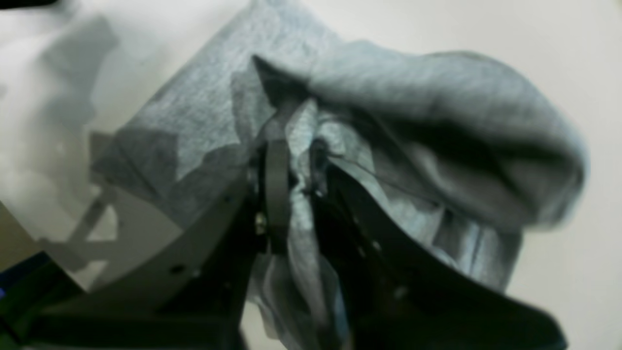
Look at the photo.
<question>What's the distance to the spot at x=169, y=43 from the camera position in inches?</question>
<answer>7</answer>
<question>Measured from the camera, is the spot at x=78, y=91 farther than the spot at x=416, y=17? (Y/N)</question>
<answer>N.</answer>
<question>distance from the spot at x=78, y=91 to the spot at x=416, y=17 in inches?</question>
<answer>10</answer>
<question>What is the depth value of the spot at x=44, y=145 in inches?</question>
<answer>7</answer>
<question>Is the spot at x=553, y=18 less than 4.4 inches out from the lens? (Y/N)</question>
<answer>N.</answer>
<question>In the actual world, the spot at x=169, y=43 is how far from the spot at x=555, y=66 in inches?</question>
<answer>13</answer>
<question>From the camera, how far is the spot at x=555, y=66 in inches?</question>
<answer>9</answer>
